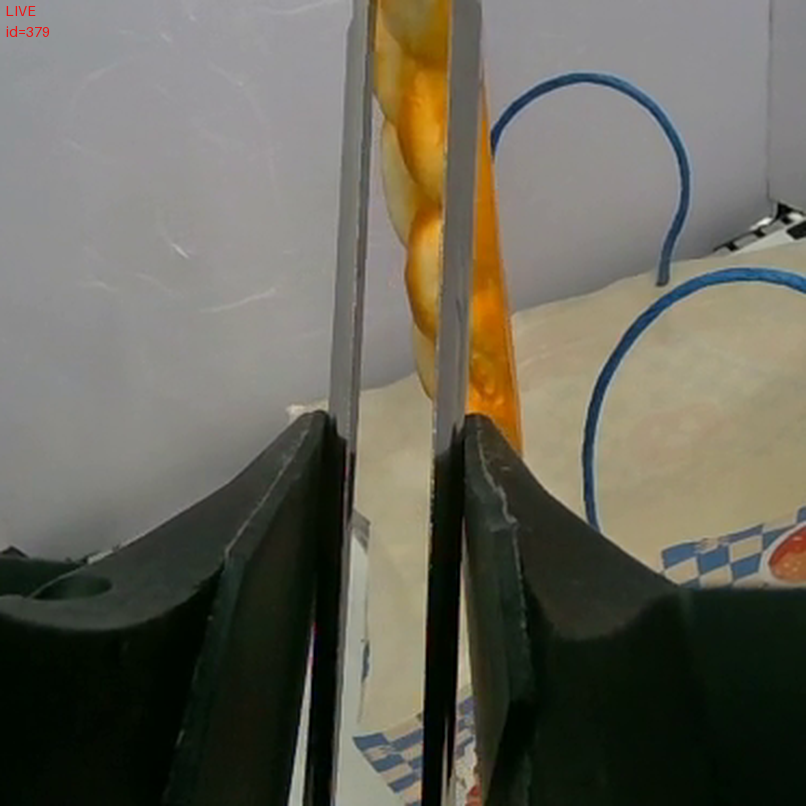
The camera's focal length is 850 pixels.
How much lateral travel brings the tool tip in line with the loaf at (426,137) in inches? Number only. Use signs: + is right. +0.2
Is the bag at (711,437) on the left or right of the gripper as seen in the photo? right
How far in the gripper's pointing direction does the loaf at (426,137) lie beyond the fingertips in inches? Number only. 2.0
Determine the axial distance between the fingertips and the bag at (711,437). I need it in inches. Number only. 6.3
